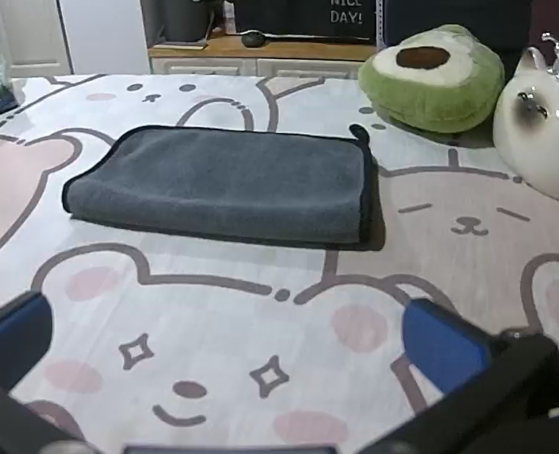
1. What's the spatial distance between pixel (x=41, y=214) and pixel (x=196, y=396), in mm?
~291 mm.
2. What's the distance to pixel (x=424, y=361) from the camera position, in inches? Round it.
~5 in.
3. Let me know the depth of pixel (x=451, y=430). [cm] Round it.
~7 cm.
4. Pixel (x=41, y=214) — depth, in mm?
~538 mm.
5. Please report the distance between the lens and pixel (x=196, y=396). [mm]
~366 mm.
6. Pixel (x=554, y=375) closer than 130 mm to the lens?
Yes.
